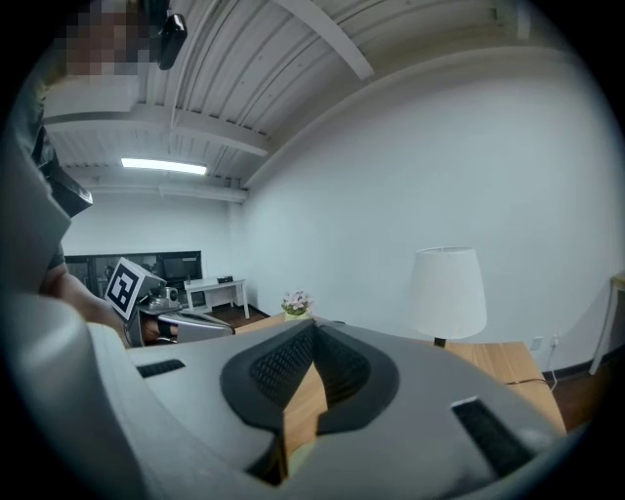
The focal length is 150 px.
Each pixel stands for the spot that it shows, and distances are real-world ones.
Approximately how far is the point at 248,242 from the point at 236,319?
149.6 centimetres

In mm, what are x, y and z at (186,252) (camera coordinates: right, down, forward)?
(-2662, 107, 2521)

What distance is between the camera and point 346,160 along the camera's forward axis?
1.233 meters

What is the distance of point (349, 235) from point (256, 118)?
196.0cm

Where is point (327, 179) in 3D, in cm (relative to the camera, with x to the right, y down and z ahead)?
(14.5, -68.5, 139.7)

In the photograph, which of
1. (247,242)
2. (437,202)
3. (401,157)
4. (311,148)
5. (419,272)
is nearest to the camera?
(419,272)

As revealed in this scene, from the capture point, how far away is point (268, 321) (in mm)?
768

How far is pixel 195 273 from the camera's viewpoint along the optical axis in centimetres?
286.8

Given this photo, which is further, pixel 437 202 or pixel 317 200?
pixel 317 200

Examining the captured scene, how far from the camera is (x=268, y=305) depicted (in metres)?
2.409

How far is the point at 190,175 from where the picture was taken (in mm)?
2413

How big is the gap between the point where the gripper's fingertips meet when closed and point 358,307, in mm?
1302

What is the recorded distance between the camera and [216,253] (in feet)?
9.701

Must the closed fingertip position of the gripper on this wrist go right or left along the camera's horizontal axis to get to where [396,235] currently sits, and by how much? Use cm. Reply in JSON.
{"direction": "right", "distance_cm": 62.2}

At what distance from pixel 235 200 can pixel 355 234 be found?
8.925 feet

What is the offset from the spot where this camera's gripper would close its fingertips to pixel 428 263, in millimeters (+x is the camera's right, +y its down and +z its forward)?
(248, -20, 155)

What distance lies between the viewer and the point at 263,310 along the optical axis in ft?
8.391

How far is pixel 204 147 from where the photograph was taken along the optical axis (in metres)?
1.820

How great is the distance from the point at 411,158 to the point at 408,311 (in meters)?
1.086

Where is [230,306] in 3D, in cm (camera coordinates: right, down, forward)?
(-193.3, 138.6, 307.0)

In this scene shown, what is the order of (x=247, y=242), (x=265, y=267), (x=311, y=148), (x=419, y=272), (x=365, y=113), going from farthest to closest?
(x=247, y=242), (x=265, y=267), (x=311, y=148), (x=365, y=113), (x=419, y=272)

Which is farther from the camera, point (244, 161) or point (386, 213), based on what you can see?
point (244, 161)

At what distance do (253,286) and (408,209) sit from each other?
9.358 feet

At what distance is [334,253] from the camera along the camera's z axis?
4.592 feet

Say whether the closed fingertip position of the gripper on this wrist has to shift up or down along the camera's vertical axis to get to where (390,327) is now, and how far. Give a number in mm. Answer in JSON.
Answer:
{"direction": "down", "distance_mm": 604}

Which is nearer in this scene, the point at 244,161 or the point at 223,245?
the point at 244,161

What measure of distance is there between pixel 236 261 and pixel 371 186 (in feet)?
9.636
